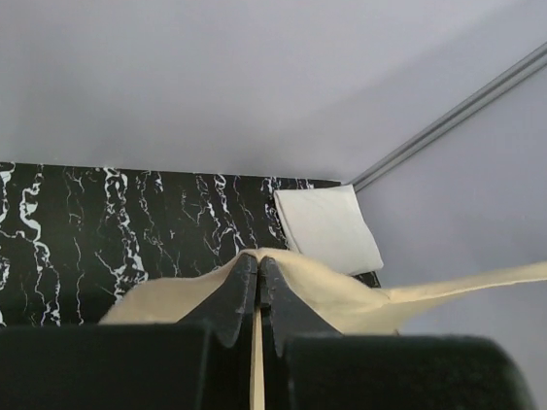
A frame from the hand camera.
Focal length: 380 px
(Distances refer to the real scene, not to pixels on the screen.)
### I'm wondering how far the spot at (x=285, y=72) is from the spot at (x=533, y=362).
71.3cm

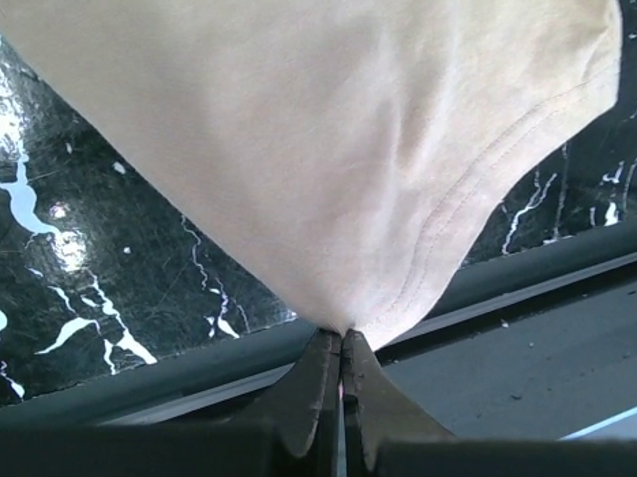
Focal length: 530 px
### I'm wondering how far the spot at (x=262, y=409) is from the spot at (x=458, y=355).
20.4cm

